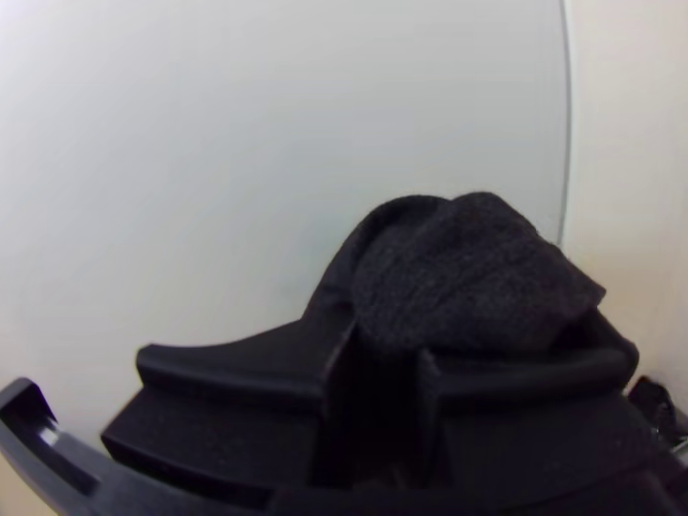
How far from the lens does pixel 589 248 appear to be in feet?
1.46

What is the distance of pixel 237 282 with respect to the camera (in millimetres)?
411

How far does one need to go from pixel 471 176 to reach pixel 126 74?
46.1cm

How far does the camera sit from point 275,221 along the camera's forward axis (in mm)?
386

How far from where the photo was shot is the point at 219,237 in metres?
0.38

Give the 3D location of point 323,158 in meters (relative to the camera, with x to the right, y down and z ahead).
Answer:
(-0.025, -0.113, 0.363)

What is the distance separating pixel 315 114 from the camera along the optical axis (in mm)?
340

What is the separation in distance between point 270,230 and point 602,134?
499 mm

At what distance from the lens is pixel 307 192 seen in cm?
37.8

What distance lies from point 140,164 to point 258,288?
216 millimetres

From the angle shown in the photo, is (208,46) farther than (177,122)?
No

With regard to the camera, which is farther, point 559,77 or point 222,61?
point 559,77

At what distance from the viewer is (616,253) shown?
15.50 inches

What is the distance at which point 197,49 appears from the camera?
0.28 m

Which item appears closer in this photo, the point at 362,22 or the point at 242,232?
the point at 362,22

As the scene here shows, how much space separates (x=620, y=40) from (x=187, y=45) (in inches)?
23.55

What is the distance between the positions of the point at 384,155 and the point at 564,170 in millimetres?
311

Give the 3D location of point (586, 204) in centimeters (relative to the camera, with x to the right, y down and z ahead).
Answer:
(39.4, -7.7, 42.5)

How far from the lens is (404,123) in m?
0.36

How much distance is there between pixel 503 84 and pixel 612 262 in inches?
13.38

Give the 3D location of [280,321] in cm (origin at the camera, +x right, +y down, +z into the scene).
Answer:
(-8.9, 8.9, 44.6)
